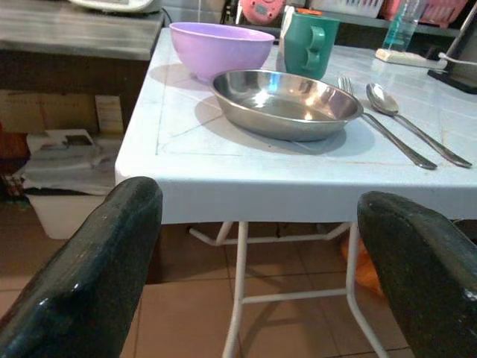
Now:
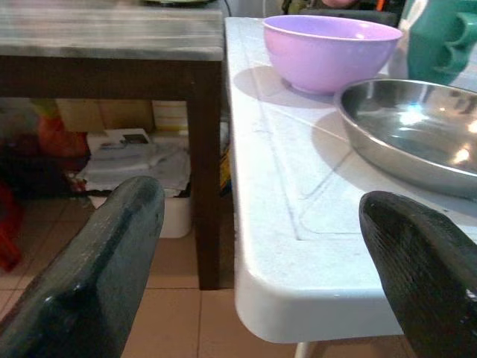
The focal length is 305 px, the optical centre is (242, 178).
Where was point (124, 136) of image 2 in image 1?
[66, 137]
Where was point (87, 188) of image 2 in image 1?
[25, 186]
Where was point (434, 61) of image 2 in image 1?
[300, 61]
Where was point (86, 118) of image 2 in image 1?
[27, 119]
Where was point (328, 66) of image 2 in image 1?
[215, 58]
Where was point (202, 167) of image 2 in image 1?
hidden
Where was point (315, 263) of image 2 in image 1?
[162, 165]
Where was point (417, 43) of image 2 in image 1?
[289, 48]
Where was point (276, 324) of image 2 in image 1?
hidden
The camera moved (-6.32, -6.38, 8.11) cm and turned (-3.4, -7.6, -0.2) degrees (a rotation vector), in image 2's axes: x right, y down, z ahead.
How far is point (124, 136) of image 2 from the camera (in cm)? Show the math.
Match in image 1: (66, 137)
Lens distortion: small
Without the rotation = (66, 137) rotated by (3.4, 7.6, 0.2) degrees = (115, 121)
Parallax in y = 121 - 136 = -15 px
Pixels from centre = 121 - 178 = -57 px
Depth = (focal length * move down - pixels from centre * move ahead) / parallax = (305 * (-6.38) - (-57) * 8.11) / (-15) = (-1945.9 - (-462.27)) / (-15) = -1483.63 / (-15) = 98.9 cm
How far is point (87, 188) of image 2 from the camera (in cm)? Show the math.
Match in image 1: (25, 186)
Lens distortion: small
Without the rotation = (25, 186) rotated by (3.4, 7.6, 0.2) degrees = (81, 167)
Parallax in y = 167 - 188 = -21 px
Pixels from centre = 167 - 178 = -11 px
Depth = (focal length * move down - pixels from centre * move ahead) / parallax = (305 * (-6.38) - (-11) * 8.11) / (-21) = (-1945.9 - (-89.21)) / (-21) = -1856.69 / (-21) = 88.4 cm
